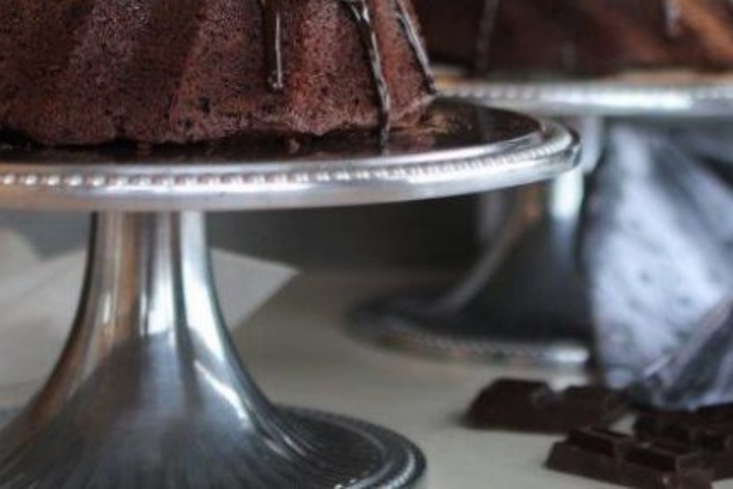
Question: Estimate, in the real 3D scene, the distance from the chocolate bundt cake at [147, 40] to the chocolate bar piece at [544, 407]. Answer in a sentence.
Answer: The chocolate bundt cake at [147, 40] and the chocolate bar piece at [544, 407] sit about 0.31 metres from each other.

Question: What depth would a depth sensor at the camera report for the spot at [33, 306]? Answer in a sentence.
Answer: The spot at [33, 306] is at a depth of 1.44 metres.

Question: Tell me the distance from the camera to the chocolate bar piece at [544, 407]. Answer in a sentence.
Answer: The chocolate bar piece at [544, 407] has a depth from the camera of 1.35 metres.

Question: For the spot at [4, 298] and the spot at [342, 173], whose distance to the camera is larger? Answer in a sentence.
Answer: Measured from the camera, the farther of the spot at [4, 298] and the spot at [342, 173] is the spot at [4, 298].

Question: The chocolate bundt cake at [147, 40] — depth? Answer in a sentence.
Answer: The depth of the chocolate bundt cake at [147, 40] is 1.15 metres.

